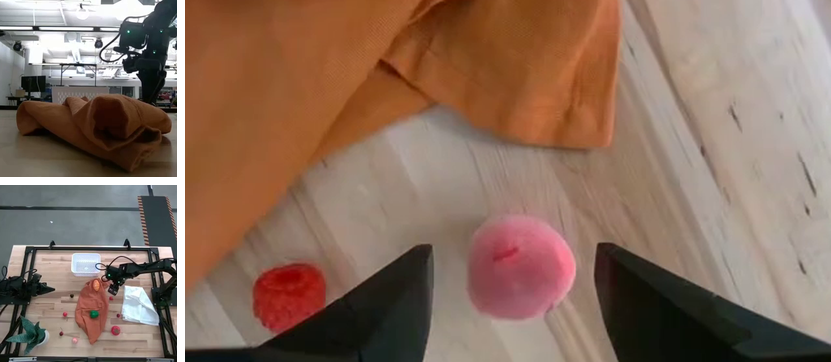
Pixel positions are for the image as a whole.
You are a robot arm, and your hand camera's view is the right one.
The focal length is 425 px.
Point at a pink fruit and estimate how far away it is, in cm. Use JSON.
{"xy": [520, 267], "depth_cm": 11.4}
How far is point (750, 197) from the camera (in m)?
0.14
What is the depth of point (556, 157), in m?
0.14
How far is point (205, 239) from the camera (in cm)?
14.0
